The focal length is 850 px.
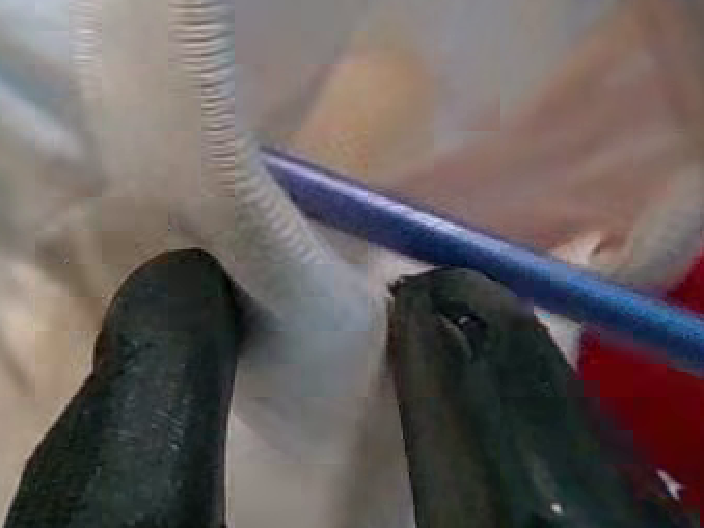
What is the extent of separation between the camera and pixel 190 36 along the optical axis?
0.07 m

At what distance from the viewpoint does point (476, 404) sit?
73 millimetres

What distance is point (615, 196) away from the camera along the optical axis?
13.0cm

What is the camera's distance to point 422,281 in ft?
0.28

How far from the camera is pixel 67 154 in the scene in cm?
11.2

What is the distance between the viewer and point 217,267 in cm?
8.7

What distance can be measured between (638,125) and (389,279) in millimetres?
52

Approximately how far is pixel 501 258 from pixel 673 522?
1.38 inches

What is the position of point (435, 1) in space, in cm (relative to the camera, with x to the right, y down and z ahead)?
(1.1, -3.5, 11.5)

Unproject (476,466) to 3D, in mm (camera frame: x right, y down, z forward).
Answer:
(10, 16, 70)

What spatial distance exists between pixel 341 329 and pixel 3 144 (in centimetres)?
6.1

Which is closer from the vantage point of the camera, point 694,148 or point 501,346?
point 501,346

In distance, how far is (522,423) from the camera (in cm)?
6.9

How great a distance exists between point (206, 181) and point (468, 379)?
31mm

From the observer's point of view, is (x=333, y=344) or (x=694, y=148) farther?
(x=694, y=148)

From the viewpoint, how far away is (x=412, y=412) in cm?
8.3

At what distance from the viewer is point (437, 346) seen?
0.08 metres

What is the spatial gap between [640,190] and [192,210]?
2.84 inches

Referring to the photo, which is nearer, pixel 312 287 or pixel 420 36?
pixel 312 287

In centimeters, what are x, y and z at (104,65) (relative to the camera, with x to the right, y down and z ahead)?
(-2.6, -2.1, 8.7)
